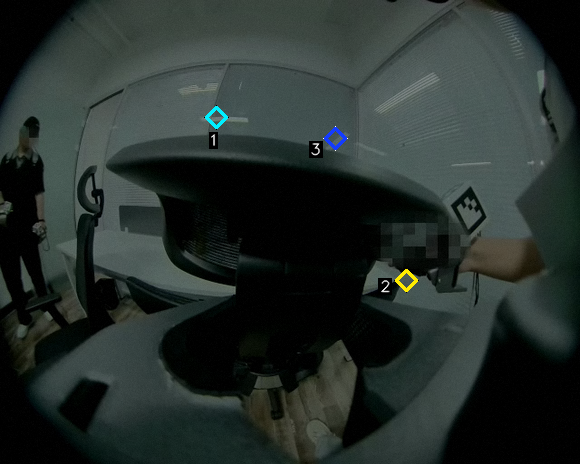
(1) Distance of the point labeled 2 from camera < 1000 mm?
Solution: yep
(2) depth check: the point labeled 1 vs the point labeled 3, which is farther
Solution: point labeled 3
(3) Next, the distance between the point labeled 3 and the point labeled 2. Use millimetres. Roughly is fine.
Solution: 1190
